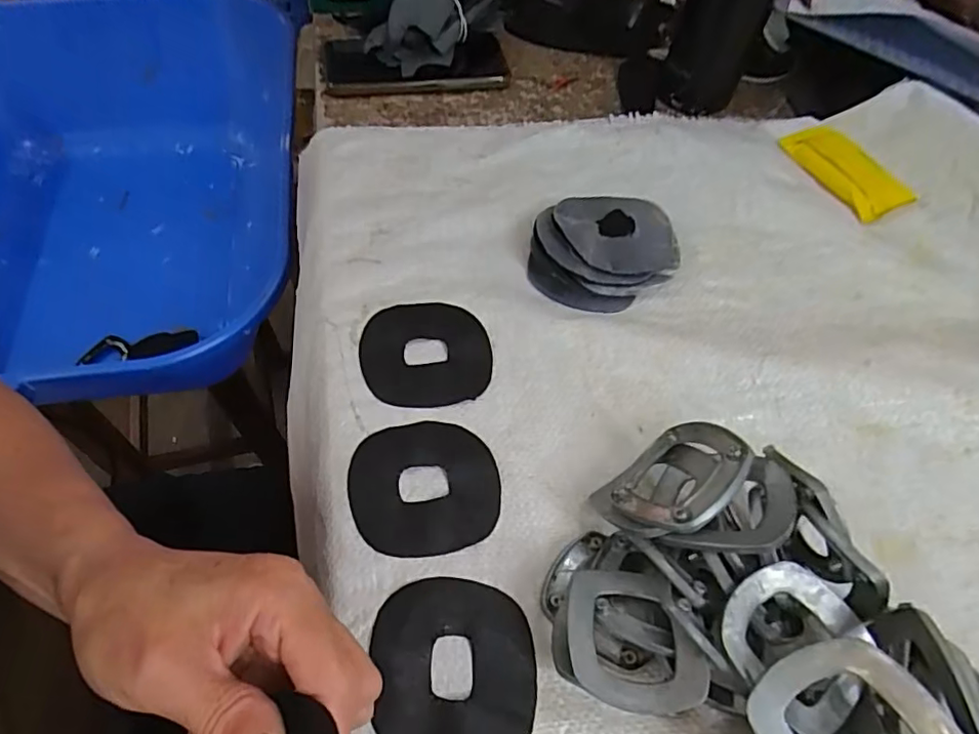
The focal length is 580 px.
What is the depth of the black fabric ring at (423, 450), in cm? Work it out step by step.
Edge pixels: (346, 489), (500, 489)
Real span ≈ 8.5 cm
Span in pixels = 500 − 346 = 154 px
Depth = focal length × real span ÷ span in pixels = 580 × 8.5 ÷ 154 = 32.0 cm
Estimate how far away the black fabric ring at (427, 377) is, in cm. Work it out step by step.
Edge pixels: (359, 355), (493, 356)
Real span ≈ 8.4 cm
Span in pixels = √((493 − 359)² + (356 − 355)²) = 134 px
Depth = focal length × real span ÷ span in pixels = 580 × 8.4 ÷ 134 = 36.4 cm
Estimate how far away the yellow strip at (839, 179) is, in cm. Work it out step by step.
Edge pixels: (800, 130), (891, 212)
Real span ≈ 9.6 cm
Span in pixels = √((891 − 800)² + (212 − 130)²) = 122 px
Depth = focal length × real span ÷ span in pixels = 580 × 9.6 ÷ 122 = 45.6 cm
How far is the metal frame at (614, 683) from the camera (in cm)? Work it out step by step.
Edge pixels: (569, 661), (707, 662)
Real span ≈ 6.0 cm
Span in pixels = √((707 − 569)² + (662 − 661)²) = 138 px
Depth = focal length × real span ÷ span in pixels = 580 × 6.0 ÷ 138 = 25.2 cm
